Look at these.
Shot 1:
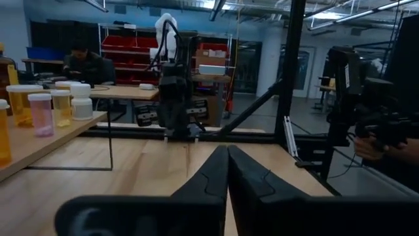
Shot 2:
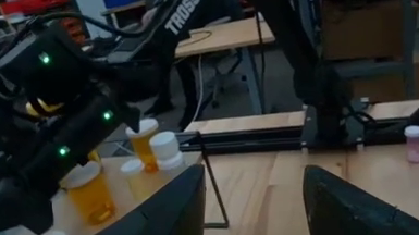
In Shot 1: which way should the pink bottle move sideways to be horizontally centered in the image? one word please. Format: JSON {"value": "right"}
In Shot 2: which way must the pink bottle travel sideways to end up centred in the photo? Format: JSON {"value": "left"}
